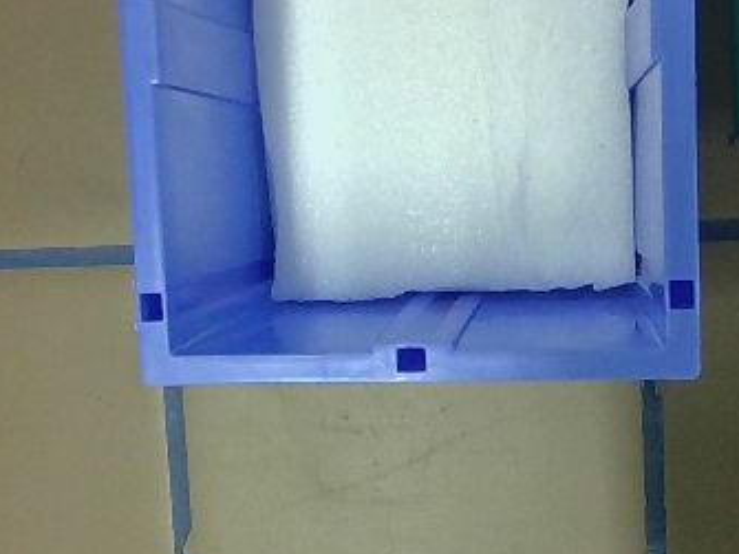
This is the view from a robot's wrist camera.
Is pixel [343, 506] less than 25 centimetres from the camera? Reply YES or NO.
NO

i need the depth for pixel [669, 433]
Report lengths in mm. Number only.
487

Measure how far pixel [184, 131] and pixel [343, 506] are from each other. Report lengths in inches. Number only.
8.6

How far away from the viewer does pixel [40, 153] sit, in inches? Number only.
20.8

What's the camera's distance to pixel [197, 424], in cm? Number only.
52.8

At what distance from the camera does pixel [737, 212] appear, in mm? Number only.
470

